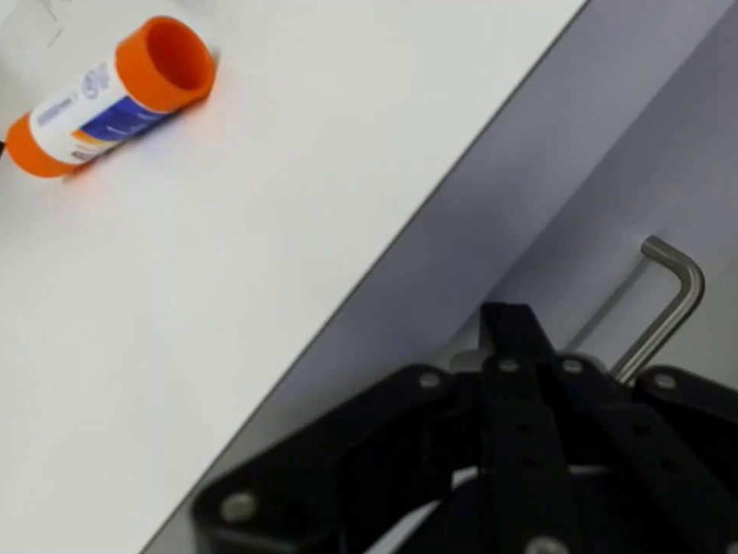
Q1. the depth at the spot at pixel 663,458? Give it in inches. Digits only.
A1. 3.4

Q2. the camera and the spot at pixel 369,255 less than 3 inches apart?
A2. No.

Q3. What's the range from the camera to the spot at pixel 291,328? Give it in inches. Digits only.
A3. 5.5

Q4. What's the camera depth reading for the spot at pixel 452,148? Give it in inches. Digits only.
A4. 5.2

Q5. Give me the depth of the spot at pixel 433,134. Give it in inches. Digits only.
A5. 5.5

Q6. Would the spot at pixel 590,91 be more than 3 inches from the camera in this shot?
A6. Yes.

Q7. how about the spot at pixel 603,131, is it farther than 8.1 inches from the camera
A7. No.

